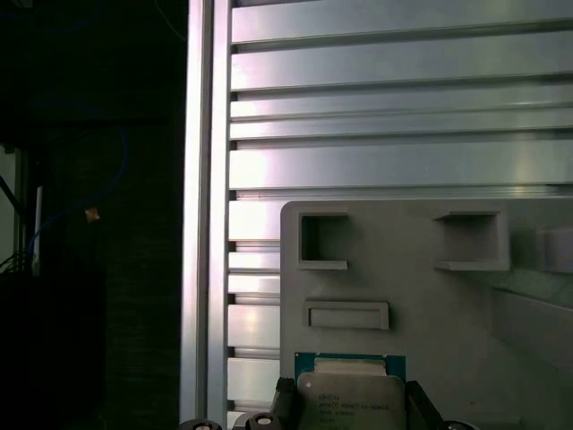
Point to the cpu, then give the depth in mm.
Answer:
[348,399], 134 mm

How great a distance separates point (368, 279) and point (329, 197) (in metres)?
0.067

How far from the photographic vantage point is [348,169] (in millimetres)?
268

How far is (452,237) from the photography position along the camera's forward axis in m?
0.252

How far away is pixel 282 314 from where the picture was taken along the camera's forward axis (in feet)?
0.838

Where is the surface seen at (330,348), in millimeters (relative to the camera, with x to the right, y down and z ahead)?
(31, 92, 254)

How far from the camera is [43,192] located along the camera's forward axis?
1293 mm

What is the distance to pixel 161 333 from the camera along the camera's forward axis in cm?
123.9

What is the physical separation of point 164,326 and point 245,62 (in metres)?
1.149

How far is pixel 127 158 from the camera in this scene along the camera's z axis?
4.163 ft

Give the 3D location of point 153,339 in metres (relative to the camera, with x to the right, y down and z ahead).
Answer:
(-0.470, 0.421, 1.241)

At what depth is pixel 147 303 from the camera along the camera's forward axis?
4.090 feet

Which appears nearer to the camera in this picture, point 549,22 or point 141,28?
point 549,22

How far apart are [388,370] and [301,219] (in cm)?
12.5

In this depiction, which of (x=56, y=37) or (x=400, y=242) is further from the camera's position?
(x=56, y=37)

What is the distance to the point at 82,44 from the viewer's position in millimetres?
1305

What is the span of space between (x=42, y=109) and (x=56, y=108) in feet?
0.188

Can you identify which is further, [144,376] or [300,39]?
[144,376]
